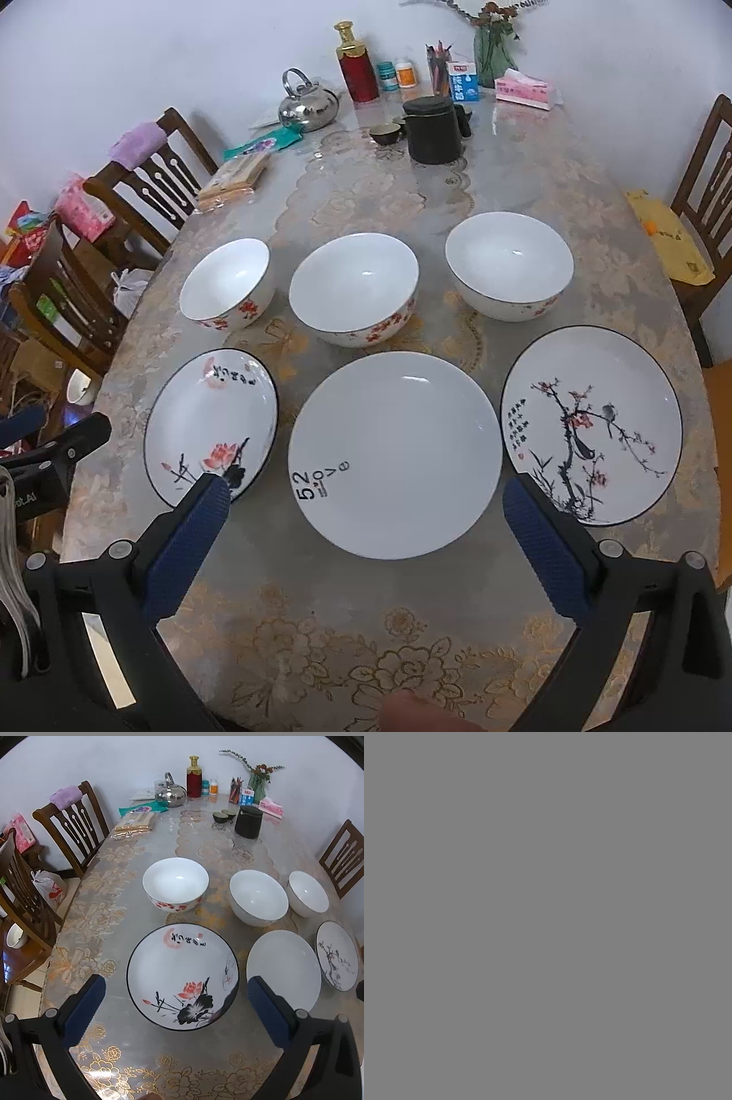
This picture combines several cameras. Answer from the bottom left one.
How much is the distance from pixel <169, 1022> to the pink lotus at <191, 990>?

approx. 6.4 cm

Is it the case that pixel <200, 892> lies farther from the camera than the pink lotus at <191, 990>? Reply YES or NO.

YES

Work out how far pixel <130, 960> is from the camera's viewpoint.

approx. 26.6 cm

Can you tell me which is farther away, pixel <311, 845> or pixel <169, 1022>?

pixel <311, 845>

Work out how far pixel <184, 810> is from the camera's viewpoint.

approx. 65.8 cm

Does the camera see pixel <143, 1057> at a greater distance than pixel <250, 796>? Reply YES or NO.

NO

